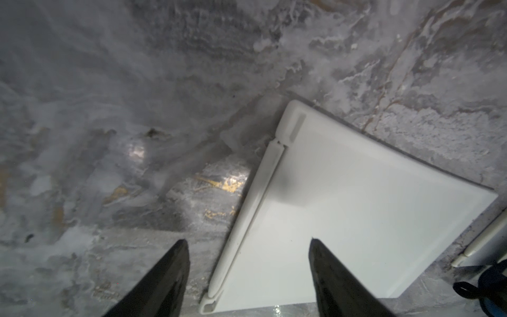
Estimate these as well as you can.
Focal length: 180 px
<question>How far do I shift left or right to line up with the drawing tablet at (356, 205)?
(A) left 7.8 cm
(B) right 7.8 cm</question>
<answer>B</answer>
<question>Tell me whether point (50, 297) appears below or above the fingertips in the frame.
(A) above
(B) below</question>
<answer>B</answer>
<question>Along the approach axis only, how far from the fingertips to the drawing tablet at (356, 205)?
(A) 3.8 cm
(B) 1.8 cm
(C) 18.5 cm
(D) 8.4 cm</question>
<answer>A</answer>
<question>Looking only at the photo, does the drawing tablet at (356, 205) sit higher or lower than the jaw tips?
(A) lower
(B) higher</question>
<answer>B</answer>
